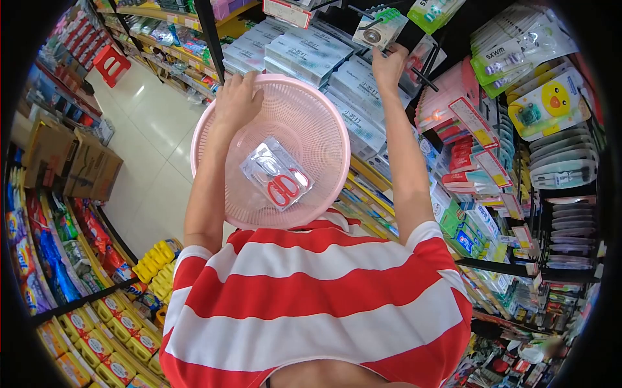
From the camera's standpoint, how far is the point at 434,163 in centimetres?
53.1

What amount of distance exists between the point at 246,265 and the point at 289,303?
8.0 cm

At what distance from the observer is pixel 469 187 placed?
0.389m

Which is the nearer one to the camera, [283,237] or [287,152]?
[283,237]

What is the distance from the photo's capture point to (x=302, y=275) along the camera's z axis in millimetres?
222

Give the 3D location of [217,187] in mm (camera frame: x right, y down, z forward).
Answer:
(-151, -12, 302)

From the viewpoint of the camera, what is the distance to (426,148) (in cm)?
53.4

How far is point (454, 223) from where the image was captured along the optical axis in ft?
1.906

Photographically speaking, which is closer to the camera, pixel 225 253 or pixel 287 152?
pixel 225 253

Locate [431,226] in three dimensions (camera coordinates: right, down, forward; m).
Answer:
(0.178, 0.045, 0.251)

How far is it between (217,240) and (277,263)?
0.146 m

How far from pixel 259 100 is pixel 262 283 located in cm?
29.6

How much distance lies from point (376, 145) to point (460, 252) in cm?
58.0

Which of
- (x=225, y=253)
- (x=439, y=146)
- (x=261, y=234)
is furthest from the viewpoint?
(x=439, y=146)

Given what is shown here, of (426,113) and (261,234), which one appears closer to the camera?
(261,234)

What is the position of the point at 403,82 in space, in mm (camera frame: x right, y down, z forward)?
(309, -373, 528)

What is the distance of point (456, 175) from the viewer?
41.3 cm

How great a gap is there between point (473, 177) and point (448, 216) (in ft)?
0.855

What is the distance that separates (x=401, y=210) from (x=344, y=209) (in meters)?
0.910

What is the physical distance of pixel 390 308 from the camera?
171 millimetres

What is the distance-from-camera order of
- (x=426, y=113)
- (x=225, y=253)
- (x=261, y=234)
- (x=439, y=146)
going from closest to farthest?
(x=225, y=253), (x=261, y=234), (x=426, y=113), (x=439, y=146)

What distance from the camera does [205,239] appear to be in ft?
0.941

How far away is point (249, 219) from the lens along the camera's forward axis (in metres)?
0.406
